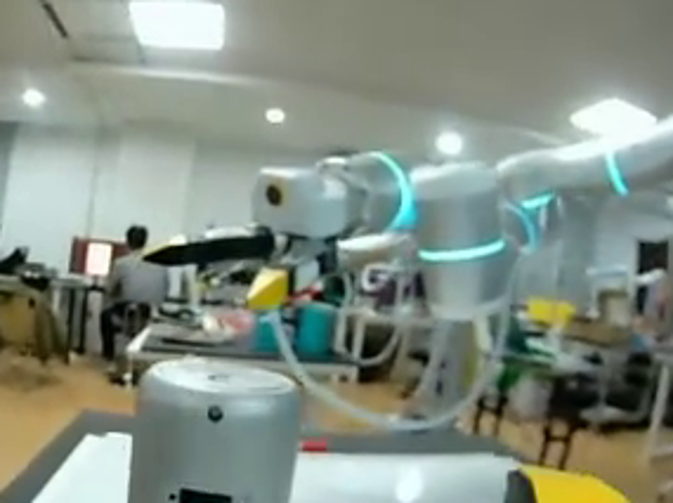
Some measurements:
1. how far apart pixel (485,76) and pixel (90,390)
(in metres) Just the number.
3.824
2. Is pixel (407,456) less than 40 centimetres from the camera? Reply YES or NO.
NO.
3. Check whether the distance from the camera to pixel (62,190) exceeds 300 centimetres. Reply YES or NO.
YES.
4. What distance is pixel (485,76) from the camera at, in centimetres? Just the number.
359.6
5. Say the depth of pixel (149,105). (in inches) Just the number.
168.7
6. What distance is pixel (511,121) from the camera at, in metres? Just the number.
4.390
